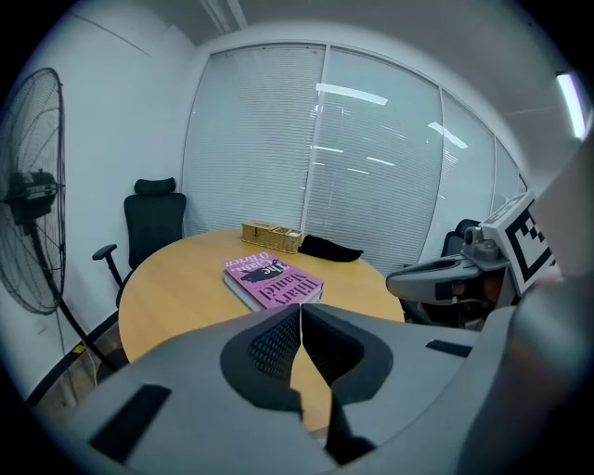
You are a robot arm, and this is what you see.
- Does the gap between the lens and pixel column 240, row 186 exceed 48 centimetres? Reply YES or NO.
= YES
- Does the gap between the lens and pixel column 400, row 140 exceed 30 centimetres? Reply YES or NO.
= YES
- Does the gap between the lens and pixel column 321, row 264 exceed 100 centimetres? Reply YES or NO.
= NO
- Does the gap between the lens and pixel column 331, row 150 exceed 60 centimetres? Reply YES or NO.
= YES
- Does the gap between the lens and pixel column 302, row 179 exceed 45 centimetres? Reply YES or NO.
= YES
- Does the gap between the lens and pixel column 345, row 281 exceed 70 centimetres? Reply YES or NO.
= NO
